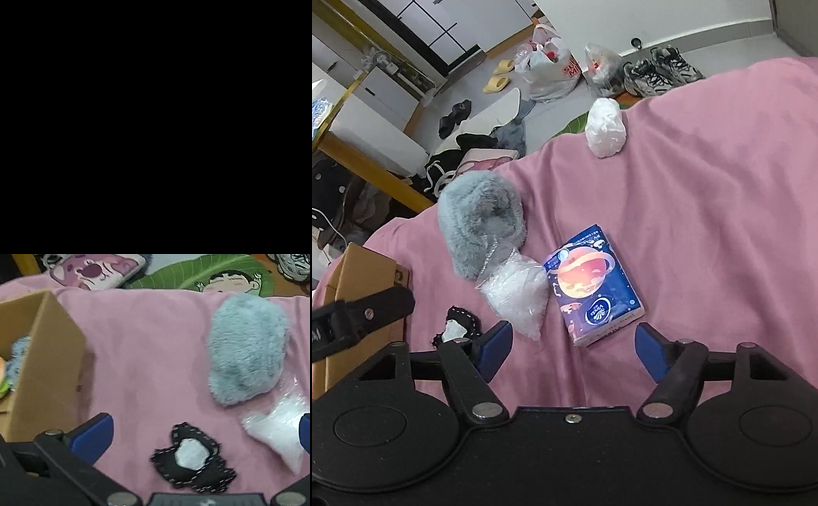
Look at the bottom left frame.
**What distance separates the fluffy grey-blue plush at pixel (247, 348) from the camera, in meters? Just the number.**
0.223

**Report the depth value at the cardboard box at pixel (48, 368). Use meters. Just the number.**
0.232

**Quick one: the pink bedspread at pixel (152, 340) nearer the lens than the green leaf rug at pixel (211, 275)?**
yes

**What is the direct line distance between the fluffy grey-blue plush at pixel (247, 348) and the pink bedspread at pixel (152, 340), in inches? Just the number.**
5.0

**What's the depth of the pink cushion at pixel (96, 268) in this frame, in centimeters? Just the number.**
97.8

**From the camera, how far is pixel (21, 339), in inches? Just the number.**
11.8

